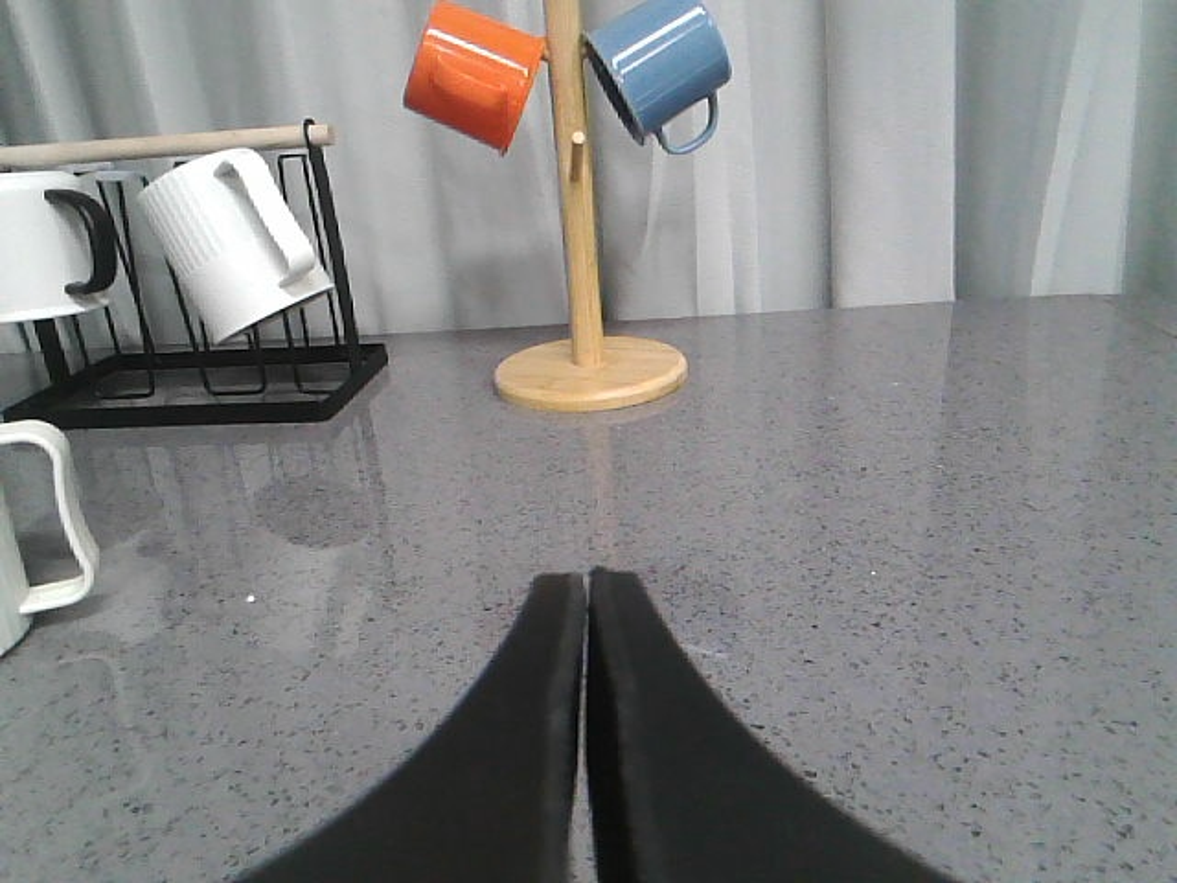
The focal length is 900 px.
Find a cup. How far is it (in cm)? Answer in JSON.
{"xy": [239, 252], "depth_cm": 55.2}
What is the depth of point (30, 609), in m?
0.360
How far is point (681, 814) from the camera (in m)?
0.064
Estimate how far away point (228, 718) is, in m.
0.309
